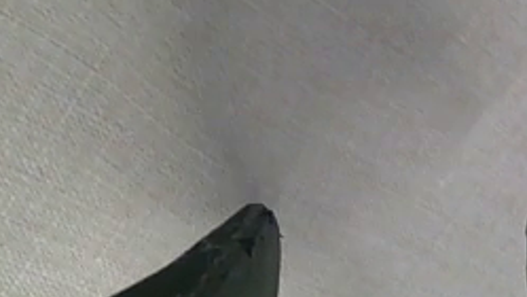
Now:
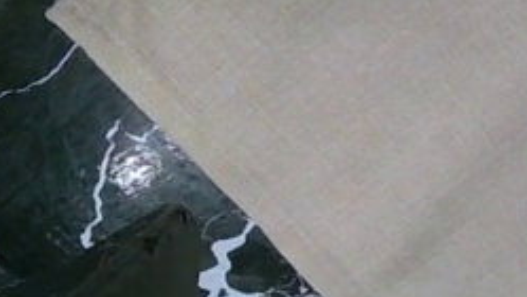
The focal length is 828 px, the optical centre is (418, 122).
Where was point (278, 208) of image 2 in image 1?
out of view
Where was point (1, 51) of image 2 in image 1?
out of view
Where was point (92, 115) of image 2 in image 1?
out of view
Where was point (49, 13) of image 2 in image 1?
out of view
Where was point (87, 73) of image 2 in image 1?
out of view
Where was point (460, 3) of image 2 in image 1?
out of view
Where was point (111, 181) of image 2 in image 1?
out of view
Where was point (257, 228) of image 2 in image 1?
out of view
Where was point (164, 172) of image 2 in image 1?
out of view
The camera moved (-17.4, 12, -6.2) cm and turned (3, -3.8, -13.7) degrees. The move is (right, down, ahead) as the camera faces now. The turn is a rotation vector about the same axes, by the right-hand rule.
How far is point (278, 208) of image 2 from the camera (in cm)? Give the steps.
In image 1: out of view, so can't triangulate
Estimated depth ≈ 26.0 cm
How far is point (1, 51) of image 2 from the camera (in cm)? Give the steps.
In image 1: out of view, so can't triangulate
Estimated depth ≈ 22.5 cm
